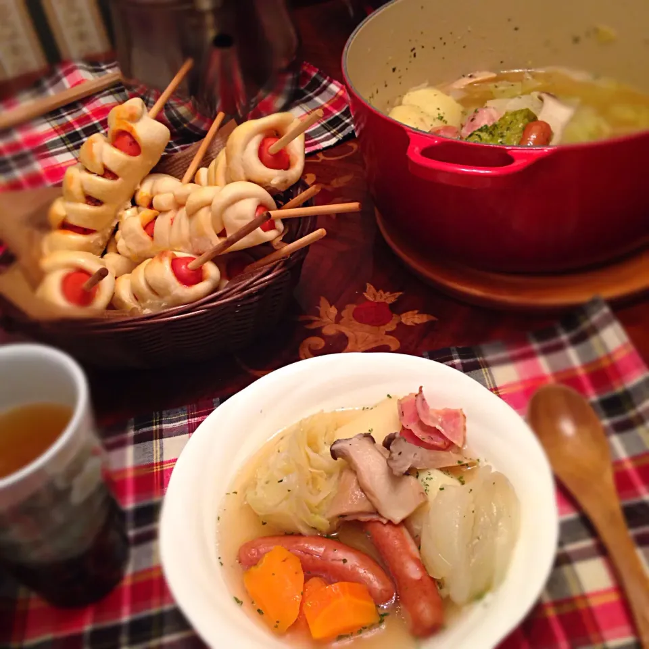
Q: Judging from the image, how far is the orange carrot chunk at (276, 588) from the king oyster mushroom slice at (380, 478), in millimeters?
A: 77 mm or so.
Q: Quick question, how long is the orange carrot chunk at (276, 588), in millimeters?
A: It's about 44 mm long.
Q: Does the orange carrot chunk at (276, 588) fit in 59 mm of space side to side? Yes or no?
A: Yes
Q: What's nearer the camera in this picture, the king oyster mushroom slice at (380, 478) or the sausage wrapped in pastry at (107, 175)?
A: The king oyster mushroom slice, I think.
Q: The sausage wrapped in pastry at (107, 175) less wide than 18 mm? Yes or no?
A: No
Q: depth of the orange carrot chunk at (276, 588)
(Unit: millimeters)
A: Somewhere near 437 mm.
